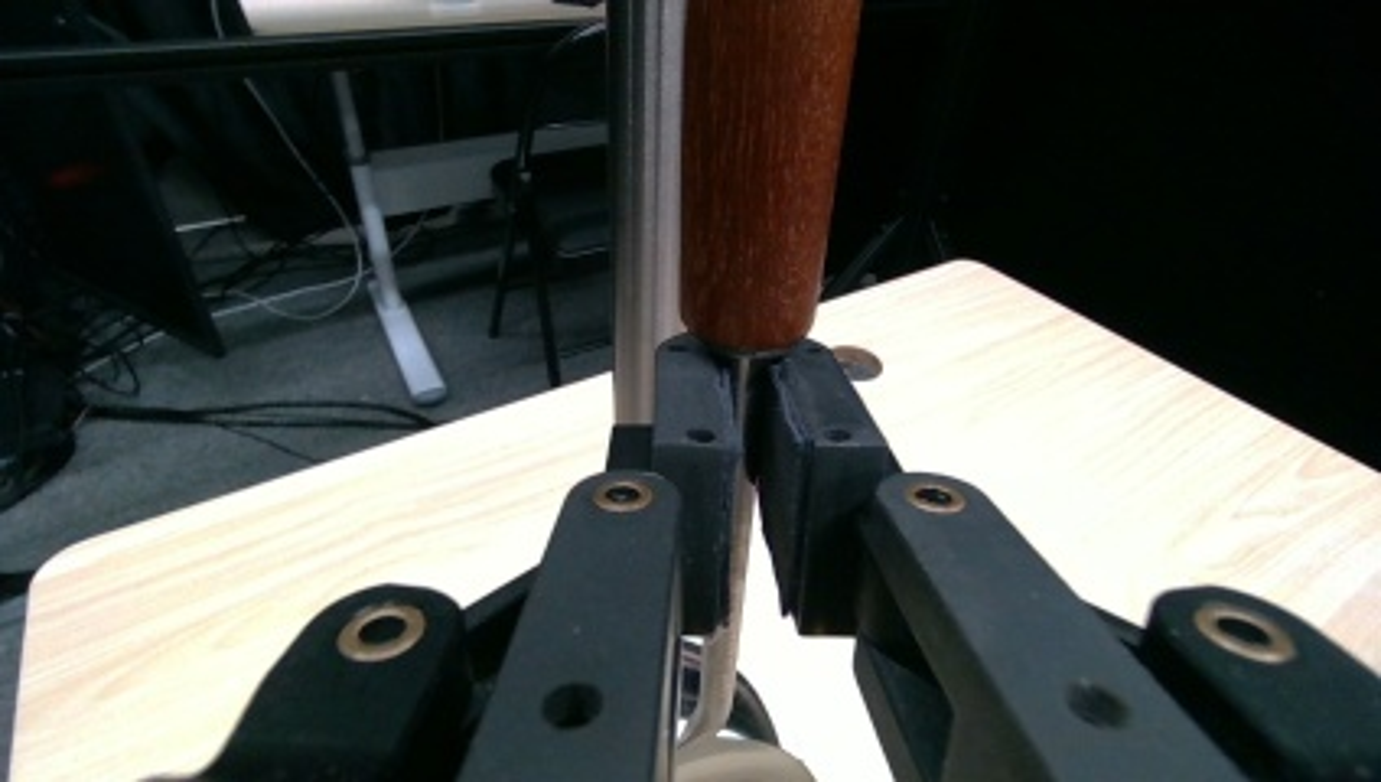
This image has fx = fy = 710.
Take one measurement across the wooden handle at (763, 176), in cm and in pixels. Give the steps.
Physical size ≈ 1.9 cm
Edges: (686, 175), (836, 178)
Apparent size = √((836 − 686)² + (178 − 175)²) = 150 px
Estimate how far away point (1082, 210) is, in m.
1.296
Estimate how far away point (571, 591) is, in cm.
6.1
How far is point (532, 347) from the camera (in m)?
1.739
